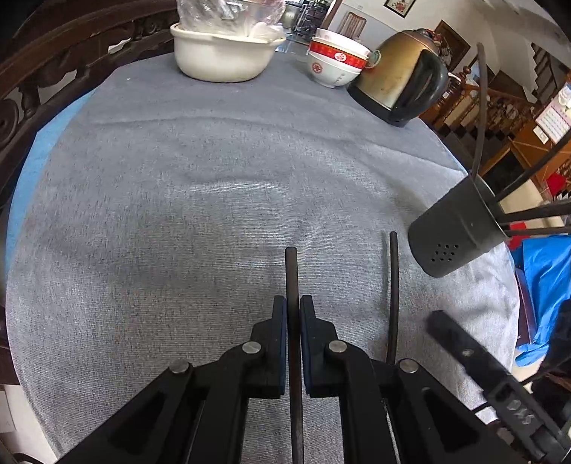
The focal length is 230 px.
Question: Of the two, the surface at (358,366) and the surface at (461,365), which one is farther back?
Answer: It would be the surface at (461,365).

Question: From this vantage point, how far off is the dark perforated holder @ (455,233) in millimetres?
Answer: Its depth is about 181 mm.

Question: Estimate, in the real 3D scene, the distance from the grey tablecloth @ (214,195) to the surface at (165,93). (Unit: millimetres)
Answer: approx 199 mm

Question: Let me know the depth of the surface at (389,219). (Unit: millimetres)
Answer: Looks like 242 mm.

